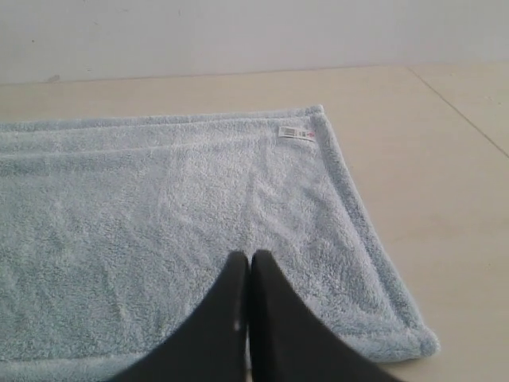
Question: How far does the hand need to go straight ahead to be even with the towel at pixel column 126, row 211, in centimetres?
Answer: 24.4

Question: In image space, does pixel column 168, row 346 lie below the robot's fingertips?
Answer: yes

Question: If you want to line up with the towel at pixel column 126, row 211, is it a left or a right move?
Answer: left

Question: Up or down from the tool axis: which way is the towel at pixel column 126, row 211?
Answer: down

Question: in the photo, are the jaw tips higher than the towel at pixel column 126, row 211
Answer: no

